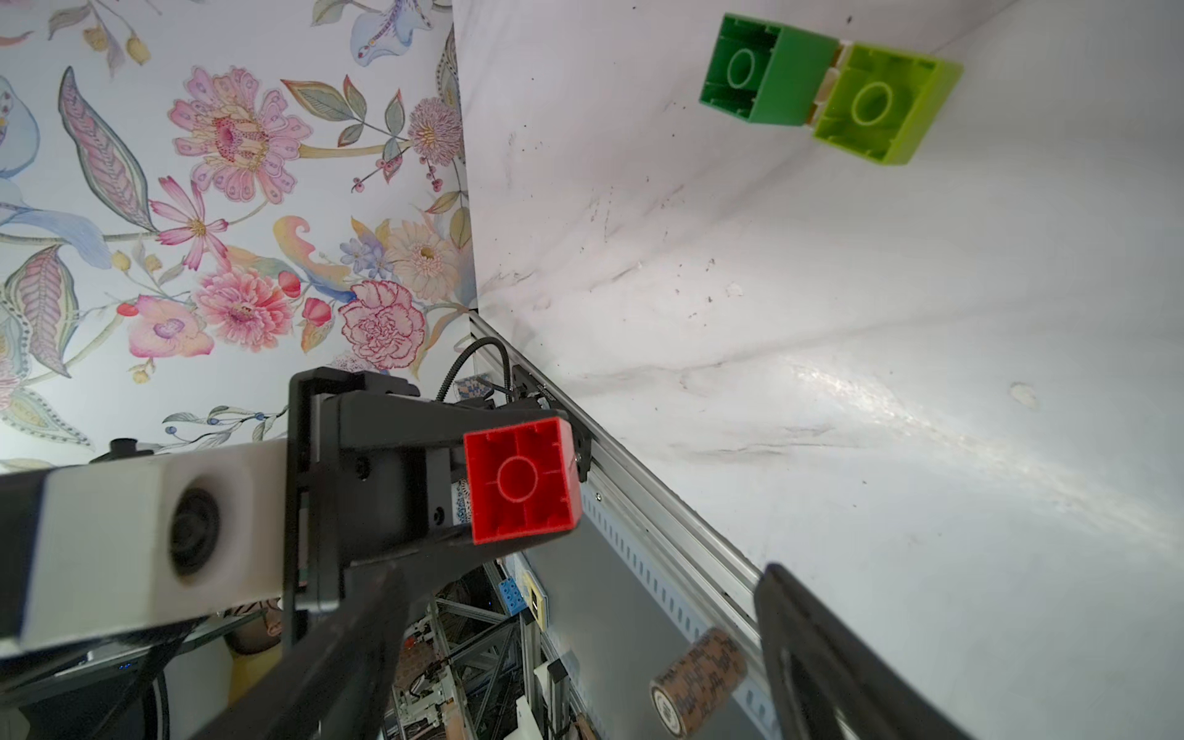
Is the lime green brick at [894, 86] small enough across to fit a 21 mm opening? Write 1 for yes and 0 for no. 0
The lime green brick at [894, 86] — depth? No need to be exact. 148 mm
